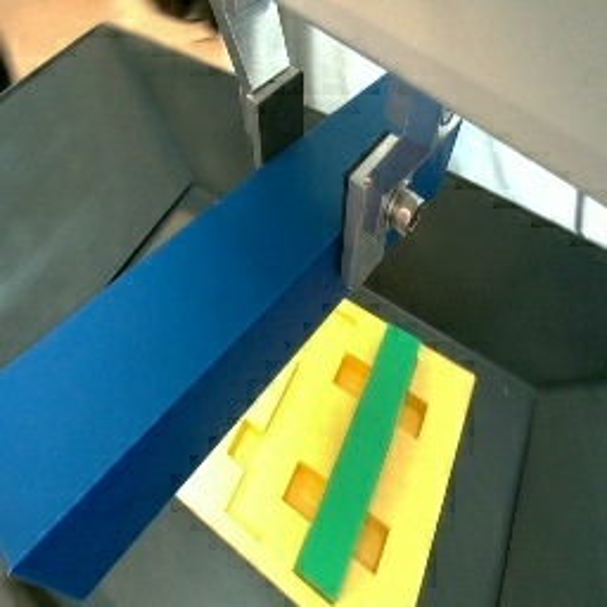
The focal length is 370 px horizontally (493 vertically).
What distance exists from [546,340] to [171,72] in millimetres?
526

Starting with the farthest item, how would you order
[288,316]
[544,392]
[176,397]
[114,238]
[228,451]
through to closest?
[114,238] > [544,392] > [228,451] > [288,316] > [176,397]

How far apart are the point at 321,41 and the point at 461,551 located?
0.500 meters

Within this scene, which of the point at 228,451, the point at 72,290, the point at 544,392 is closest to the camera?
the point at 228,451

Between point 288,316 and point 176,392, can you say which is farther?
point 288,316

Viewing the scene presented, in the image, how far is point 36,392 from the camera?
10.2 centimetres

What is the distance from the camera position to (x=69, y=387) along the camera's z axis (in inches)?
4.06

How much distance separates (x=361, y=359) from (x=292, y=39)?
1.162 ft

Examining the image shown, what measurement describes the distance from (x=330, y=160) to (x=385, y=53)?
8.7cm

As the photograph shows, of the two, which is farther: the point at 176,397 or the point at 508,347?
the point at 508,347

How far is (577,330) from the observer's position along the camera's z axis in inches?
14.87

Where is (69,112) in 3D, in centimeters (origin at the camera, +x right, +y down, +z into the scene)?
(-30.5, -19.2, 49.2)

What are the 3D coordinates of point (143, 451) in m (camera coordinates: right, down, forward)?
(-0.042, 0.030, 0.100)

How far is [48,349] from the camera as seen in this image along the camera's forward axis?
0.109 m

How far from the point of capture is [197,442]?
0.397 ft

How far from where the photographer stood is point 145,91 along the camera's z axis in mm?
542

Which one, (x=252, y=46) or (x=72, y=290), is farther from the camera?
(x=72, y=290)

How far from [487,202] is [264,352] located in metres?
0.326

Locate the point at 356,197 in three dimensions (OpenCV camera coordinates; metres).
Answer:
(0.019, -0.026, 0.120)

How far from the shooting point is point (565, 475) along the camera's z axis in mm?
360

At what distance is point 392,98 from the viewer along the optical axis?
0.123 meters

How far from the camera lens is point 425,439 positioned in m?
0.361

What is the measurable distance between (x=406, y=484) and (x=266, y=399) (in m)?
0.149
